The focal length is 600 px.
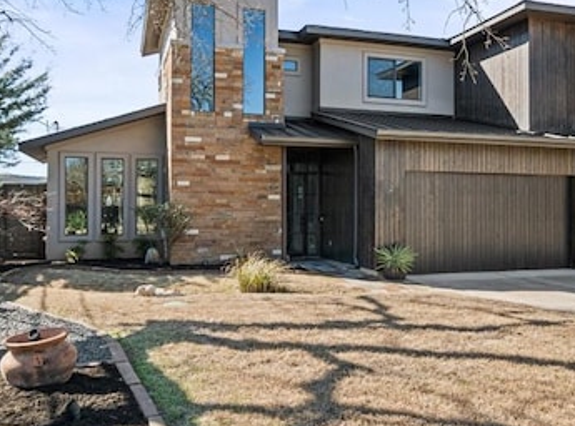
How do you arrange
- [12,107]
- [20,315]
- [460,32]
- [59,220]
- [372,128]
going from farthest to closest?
[12,107]
[59,220]
[372,128]
[20,315]
[460,32]

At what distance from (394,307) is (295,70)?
8.50m

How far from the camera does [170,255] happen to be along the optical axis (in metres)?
12.8

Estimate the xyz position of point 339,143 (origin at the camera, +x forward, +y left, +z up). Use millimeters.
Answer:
(12305, -1095, 1450)

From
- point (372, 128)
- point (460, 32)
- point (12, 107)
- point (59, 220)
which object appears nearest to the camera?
point (460, 32)

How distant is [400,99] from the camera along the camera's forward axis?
1491 centimetres

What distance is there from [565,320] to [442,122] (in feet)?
26.4

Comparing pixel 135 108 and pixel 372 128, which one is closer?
pixel 372 128

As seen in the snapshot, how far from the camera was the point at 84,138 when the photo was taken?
554 inches

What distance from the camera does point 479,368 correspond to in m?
4.84

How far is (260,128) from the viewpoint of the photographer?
41.9 ft

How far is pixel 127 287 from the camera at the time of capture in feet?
32.6

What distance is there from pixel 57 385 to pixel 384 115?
11125 mm

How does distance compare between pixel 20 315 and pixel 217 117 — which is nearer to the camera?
pixel 20 315

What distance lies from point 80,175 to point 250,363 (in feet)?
33.8

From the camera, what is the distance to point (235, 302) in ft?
26.4

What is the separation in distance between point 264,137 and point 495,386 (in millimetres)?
8517

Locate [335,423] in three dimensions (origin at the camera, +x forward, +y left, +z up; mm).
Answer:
(3746, -308, -1287)

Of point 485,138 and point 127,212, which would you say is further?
point 127,212

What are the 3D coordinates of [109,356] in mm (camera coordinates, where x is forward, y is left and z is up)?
(5437, 1520, -1233)

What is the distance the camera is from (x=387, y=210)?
11285 millimetres

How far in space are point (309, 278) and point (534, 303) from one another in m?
3.86

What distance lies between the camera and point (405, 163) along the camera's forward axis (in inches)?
446
